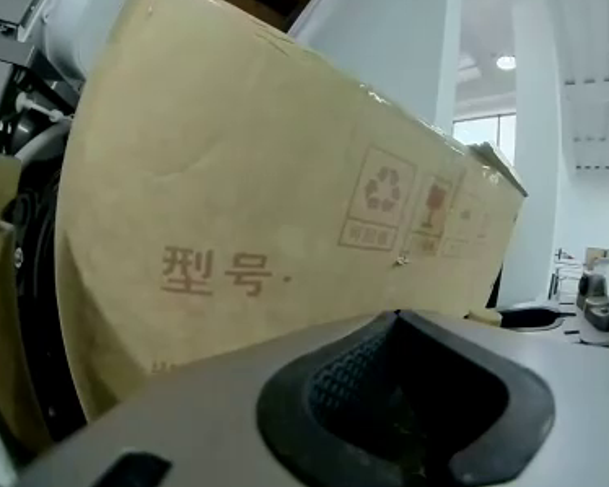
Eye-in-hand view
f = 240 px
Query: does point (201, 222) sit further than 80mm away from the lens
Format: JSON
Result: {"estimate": true}
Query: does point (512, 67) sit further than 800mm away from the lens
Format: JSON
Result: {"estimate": true}
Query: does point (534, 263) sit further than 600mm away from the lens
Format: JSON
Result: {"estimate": true}
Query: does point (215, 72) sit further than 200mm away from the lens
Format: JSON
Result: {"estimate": false}
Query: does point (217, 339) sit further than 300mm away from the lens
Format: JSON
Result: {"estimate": false}
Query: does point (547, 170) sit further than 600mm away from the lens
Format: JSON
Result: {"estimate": true}
